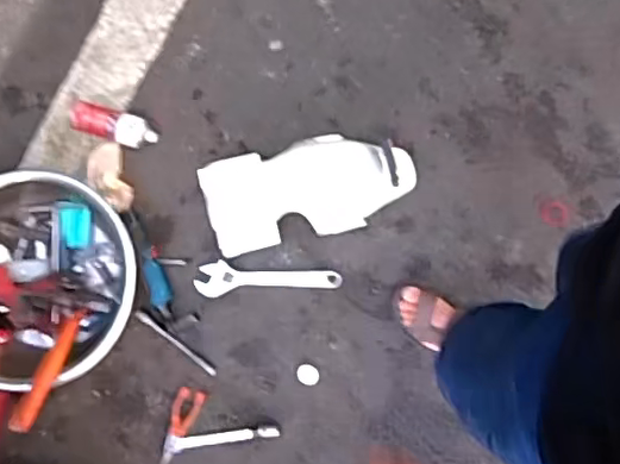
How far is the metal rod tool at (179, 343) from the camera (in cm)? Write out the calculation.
Edges: (138, 308), (217, 370)
True span across the view ≈ 20.7 cm
Span in pixels = sqrt((217 - 138)^2 + (370 - 308)^2) = 100 px
Focal length ≈ 670 px
Depth = focal length * true span / span in pixels = 670 * 20.7 / 100 = 138.7 cm
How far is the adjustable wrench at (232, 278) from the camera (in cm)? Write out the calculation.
Edges: (193, 285), (340, 274)
True span across the view ≈ 30.8 cm
Span in pixels = sqrt((340 - 193)^2 + (285 - 274)^2) = 147 px
Depth = focal length * true span / span in pixels = 670 * 30.8 / 147 = 140.4 cm
